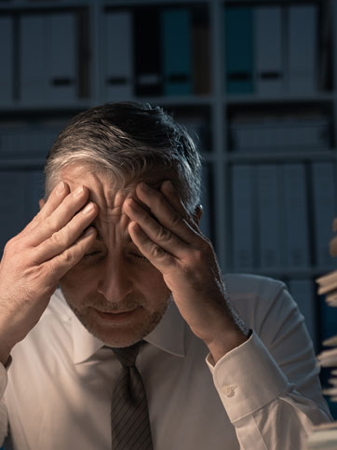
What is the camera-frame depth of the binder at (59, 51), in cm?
320.7
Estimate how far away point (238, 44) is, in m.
3.182
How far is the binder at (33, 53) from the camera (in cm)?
322.5
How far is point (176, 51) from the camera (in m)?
3.176
